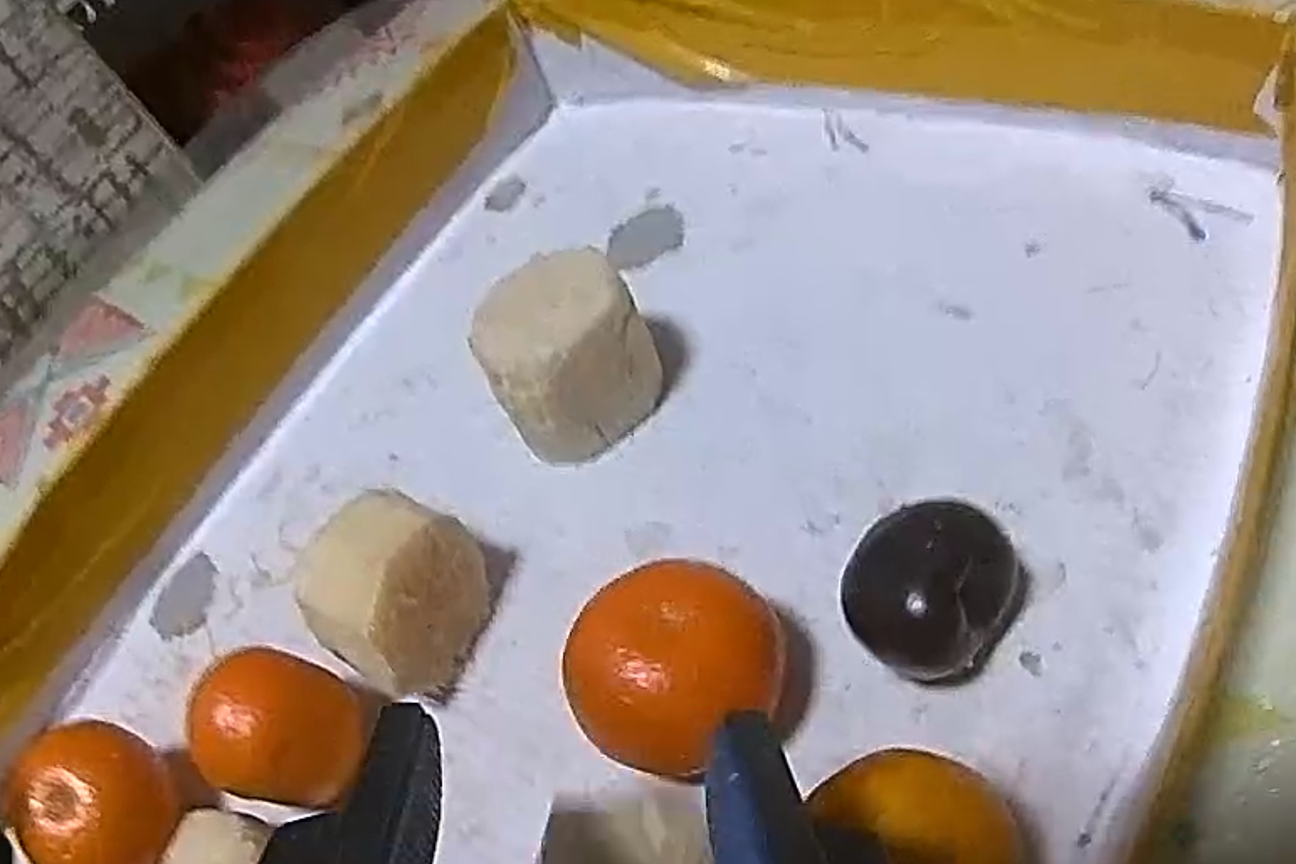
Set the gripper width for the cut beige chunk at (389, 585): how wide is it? Approximately 3.6 cm.
